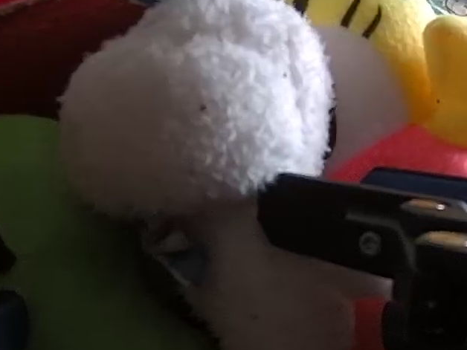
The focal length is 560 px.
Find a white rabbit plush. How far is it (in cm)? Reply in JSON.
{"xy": [212, 97], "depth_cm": 12.7}
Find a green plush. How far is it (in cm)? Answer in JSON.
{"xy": [100, 328], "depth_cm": 14.1}
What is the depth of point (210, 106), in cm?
12.7
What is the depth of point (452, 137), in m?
0.168
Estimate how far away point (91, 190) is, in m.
0.138
